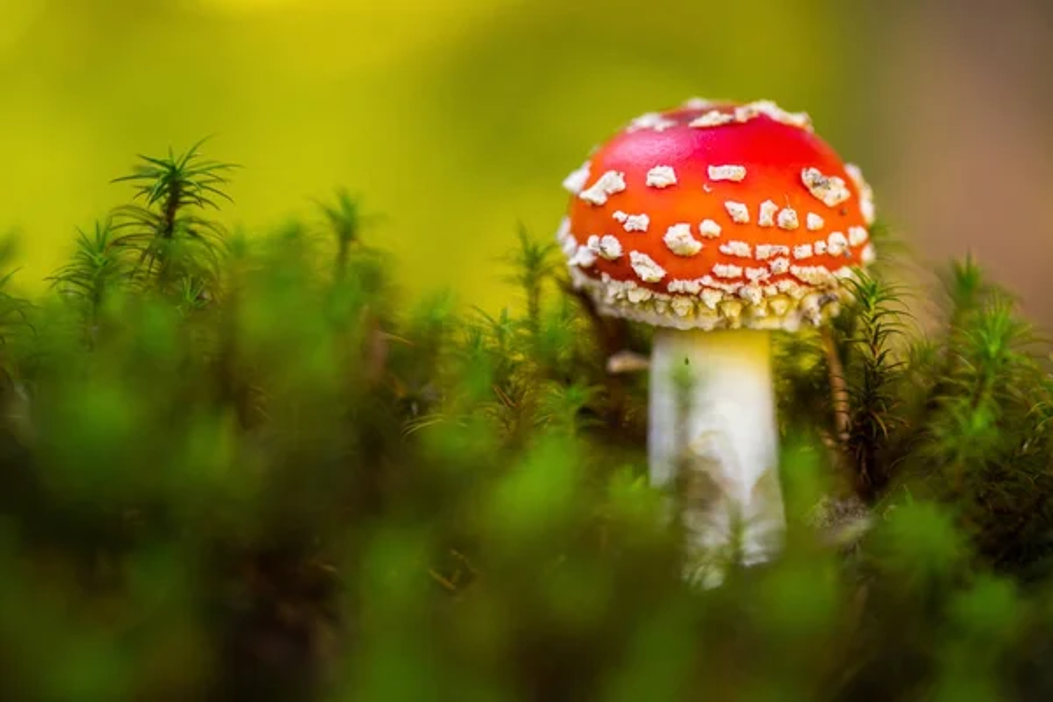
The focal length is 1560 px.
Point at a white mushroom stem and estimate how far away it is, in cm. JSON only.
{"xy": [716, 444], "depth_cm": 29.5}
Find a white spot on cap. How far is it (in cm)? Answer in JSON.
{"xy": [773, 114], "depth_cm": 28.8}
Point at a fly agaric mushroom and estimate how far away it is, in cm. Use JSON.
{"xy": [716, 286], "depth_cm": 27.5}
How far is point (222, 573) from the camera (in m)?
0.200
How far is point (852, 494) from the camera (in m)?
0.269
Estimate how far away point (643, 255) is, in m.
0.277
